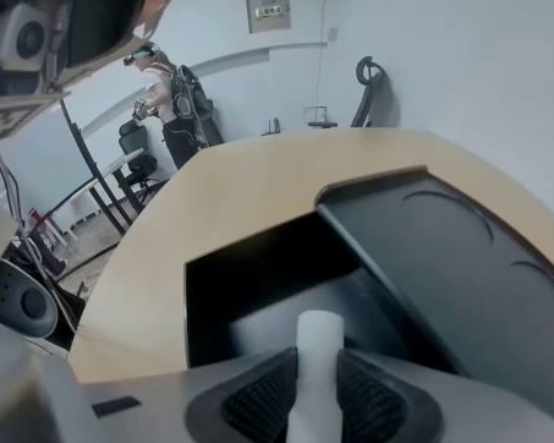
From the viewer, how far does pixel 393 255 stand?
3.88 inches

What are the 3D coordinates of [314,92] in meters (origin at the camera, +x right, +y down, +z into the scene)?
(0.395, -1.632, 2.124)

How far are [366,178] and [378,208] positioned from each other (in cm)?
3.4

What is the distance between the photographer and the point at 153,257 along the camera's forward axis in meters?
0.26

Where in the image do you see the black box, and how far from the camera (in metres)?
(214, 279), 0.159 metres

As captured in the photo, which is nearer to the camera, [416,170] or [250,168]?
[416,170]

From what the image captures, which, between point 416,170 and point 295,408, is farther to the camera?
point 416,170

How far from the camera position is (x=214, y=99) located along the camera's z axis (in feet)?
7.49

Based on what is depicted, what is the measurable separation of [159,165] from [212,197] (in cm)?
295.5

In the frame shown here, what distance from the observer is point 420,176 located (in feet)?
0.52

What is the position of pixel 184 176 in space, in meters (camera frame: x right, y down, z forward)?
(-0.260, -0.128, 0.517)

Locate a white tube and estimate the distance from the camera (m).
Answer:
[318, 361], 0.083 m

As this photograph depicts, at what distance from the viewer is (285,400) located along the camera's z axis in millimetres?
69

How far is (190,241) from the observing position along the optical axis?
26.4 centimetres

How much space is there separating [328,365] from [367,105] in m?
1.22

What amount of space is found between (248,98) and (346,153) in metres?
2.35

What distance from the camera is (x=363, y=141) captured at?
52.0cm

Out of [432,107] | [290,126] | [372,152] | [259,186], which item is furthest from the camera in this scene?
[290,126]

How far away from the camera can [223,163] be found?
529 mm
